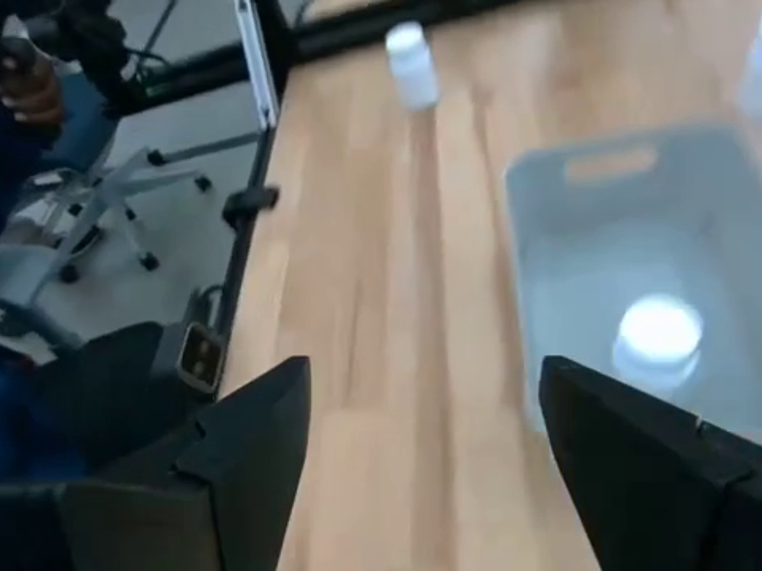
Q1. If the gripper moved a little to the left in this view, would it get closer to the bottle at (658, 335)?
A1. No

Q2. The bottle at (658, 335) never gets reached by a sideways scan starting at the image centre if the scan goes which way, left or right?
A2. Left

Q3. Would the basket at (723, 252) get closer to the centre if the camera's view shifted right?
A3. Yes

